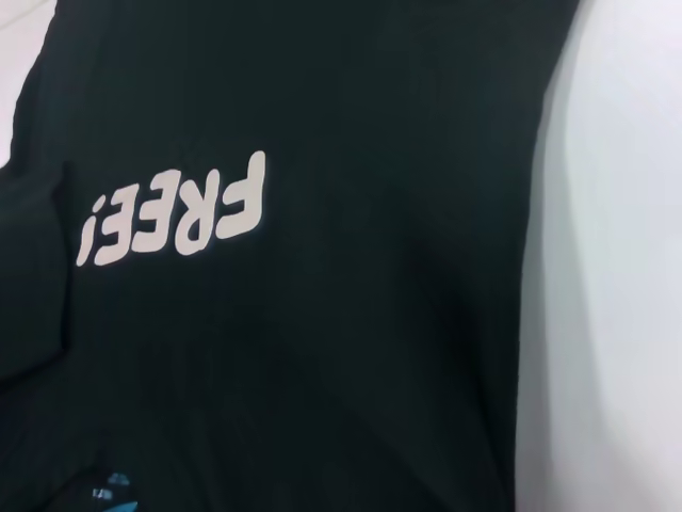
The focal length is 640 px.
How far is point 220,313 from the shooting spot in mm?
346

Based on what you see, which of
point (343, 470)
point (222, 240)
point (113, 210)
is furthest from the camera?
point (113, 210)

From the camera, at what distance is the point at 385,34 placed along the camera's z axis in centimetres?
34.1

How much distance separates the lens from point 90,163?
492 millimetres

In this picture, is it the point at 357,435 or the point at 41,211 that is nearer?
the point at 357,435

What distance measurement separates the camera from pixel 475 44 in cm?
30.3

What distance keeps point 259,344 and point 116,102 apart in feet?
0.903

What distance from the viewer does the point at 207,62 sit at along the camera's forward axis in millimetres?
440

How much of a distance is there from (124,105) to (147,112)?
38 millimetres

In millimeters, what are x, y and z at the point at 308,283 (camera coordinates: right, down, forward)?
(-19, 12, 313)

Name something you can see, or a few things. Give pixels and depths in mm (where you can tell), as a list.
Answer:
- lettering (190, 236): 383 mm
- teal neck label (111, 485)

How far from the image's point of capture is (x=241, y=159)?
0.380m

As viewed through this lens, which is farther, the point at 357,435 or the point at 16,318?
the point at 16,318

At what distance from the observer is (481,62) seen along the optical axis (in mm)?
297

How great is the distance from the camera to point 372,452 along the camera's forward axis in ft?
0.880

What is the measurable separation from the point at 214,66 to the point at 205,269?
15.1 centimetres

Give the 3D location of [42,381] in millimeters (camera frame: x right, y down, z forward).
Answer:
(-202, 82, 432)

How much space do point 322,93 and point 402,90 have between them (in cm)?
5.5
